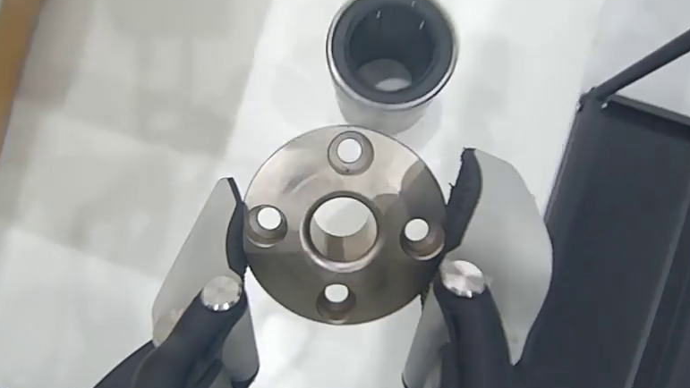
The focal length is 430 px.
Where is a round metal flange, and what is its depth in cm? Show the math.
Position in the image: (350, 274)
Opposite edges: (342, 324), (347, 126)
Span in the image = sqrt((347 - 342)^2 + (324 - 126)^2) = 198 px
Actual span ≈ 5.1 cm
Distance from the camera = focal length * actual span / span in the image = 430 * 5.1 / 198 = 11.1 cm
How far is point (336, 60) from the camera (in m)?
0.16
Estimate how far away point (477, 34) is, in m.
0.23
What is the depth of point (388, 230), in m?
0.11
